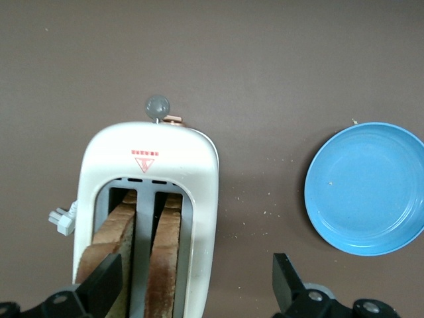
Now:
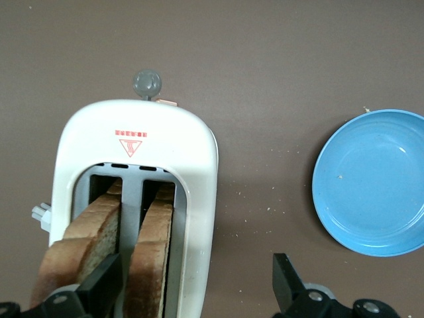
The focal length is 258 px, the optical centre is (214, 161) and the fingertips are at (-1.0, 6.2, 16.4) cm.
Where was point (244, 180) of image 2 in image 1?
[242, 186]
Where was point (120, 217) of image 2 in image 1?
[135, 224]
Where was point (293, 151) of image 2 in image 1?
[287, 159]
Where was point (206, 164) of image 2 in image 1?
[209, 177]
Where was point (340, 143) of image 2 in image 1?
[331, 152]
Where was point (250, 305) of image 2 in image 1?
[248, 300]
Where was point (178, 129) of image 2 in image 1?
[185, 148]
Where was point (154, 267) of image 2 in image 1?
[169, 267]
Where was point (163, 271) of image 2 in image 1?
[175, 270]
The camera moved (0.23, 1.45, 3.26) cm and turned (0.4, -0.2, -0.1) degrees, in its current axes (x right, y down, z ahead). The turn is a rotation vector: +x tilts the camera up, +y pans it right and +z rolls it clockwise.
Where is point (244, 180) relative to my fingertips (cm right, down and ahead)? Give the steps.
Match in image 1: (242, 186)
Lens distortion: small
Without the rotation = (242, 186) rotated by (-0.4, 0.2, 0.1) degrees = (243, 188)
Parallax in y = 188 − 180 = 8 px, too small to triangulate
Depth ≈ 36.0 cm
Right of the camera = (x − centre x) × depth / focal length = (244 − 214) × 36.0 / 258 = 4.2 cm
Down from the camera = (y − centre y) × depth / focal length = (180 − 161) × 36.0 / 258 = 2.7 cm
From the fingertips = (right, down, depth) − fingertips = (4.2, 2.7, 36.0) − (-1.0, 6.2, 16.4) = (5.2, -3.5, 19.6) cm
Between the fingers? no
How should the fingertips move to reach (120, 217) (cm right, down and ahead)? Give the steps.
Match in image 1: (135, 224)
Lens distortion: small
Without the rotation = (135, 224) rotated by (-0.4, 0.2, 0.1) degrees = (136, 226)
Parallax in x = 136 − 120 = 16 px
Pixels from centre = 136 − 214 = -78 px
Depth = (focal length × move right − pixels from centre × move ahead) / parallax = (258 × 0.23 − (-78) × 3.26) / 16 = (59.34 − (-254.28)) / 16 = 313.62 / 16 = 19.6 cm
Right of the camera = (x − centre x) × depth / focal length = (120 − 214) × 19.6 / 258 = -7.1 cm
Down from the camera = (y − centre y) × depth / focal length = (217 − 161) × 19.6 / 258 = 4.3 cm
From the fingertips = (right, down, depth) − fingertips = (-7.1, 4.3, 19.6) − (-1.0, 6.2, 16.4) = (-6.1, -1.9, 3.2) cm
Between the fingers? no
